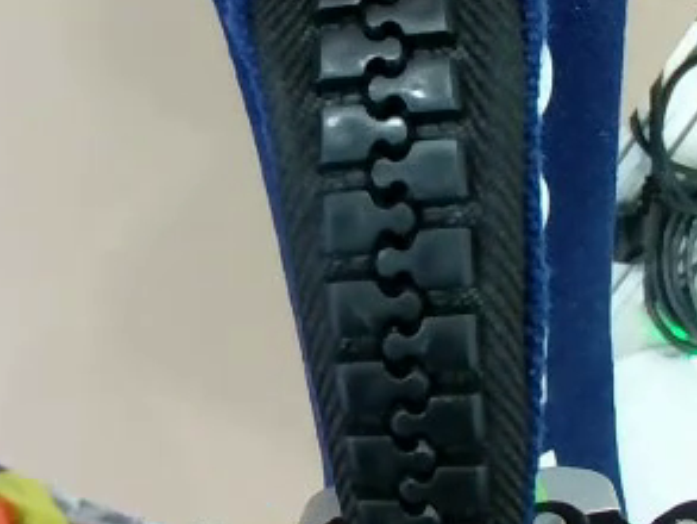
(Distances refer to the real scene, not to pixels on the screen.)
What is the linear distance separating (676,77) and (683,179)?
71 millimetres

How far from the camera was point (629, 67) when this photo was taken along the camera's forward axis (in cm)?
39.1

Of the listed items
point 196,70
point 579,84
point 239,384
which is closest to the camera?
point 579,84

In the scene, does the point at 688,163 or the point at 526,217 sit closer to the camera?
the point at 526,217

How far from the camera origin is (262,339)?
45.7cm

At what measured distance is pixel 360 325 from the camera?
0.081 m

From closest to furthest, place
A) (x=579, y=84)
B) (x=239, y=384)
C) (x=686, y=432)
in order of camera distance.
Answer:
(x=579, y=84) < (x=239, y=384) < (x=686, y=432)

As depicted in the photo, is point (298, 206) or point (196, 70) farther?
point (196, 70)

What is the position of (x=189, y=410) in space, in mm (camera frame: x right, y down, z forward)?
(-90, 84, 479)

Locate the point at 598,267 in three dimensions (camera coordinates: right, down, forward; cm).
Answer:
(4.9, 0.2, 16.5)

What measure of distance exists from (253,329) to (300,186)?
37.9 centimetres

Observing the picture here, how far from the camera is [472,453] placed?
0.082m

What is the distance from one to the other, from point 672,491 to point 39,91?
45.3cm

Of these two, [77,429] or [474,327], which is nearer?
[474,327]

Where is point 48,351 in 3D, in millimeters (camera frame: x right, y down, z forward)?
(-165, 51, 457)

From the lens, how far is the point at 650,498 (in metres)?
0.543

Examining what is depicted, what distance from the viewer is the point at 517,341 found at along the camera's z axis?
8.2cm

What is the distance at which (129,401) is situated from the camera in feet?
1.556

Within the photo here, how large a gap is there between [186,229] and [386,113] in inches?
14.09

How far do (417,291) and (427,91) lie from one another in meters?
0.018

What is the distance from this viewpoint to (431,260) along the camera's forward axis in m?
0.077

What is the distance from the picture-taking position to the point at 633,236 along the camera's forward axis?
0.564 m

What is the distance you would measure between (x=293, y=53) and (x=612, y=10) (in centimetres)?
8.2
